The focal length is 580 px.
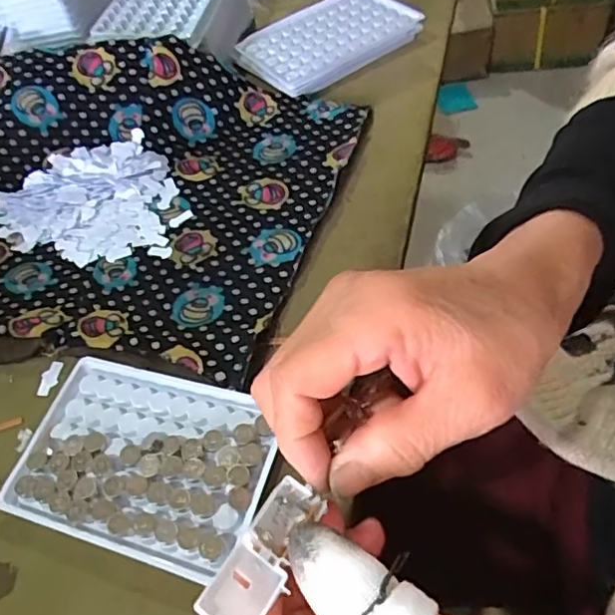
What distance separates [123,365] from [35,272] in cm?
11.1

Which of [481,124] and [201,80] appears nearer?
[201,80]

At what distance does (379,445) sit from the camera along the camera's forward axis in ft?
0.649

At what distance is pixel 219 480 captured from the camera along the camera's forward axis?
269 mm

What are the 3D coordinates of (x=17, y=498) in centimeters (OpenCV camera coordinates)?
(-14.5, 9.6, 27.0)

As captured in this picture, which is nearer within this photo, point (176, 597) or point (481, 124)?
point (176, 597)

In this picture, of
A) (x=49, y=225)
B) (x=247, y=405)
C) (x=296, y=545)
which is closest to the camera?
(x=296, y=545)

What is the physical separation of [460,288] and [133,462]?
0.586ft

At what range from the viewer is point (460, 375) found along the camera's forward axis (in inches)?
7.73

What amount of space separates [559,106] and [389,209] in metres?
1.572

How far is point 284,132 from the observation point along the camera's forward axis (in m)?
0.445

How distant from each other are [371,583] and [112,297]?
0.826 feet

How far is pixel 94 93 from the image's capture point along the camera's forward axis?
1.392 ft

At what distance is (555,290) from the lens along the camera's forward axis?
225mm

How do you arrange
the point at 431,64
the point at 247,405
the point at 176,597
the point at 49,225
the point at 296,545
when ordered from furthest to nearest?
the point at 431,64
the point at 49,225
the point at 247,405
the point at 176,597
the point at 296,545

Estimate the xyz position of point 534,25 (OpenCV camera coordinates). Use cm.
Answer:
(60.6, -76.2, 170.4)

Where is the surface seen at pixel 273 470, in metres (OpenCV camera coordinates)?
(-0.017, 0.078, 0.273)

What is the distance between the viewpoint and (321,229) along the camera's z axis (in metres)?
0.378

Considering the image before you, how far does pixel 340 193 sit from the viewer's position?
1.306 ft

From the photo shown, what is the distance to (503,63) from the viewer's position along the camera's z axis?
5.686 feet

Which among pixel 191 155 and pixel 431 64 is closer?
pixel 191 155

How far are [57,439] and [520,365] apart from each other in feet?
0.751

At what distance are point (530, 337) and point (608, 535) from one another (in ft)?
0.478
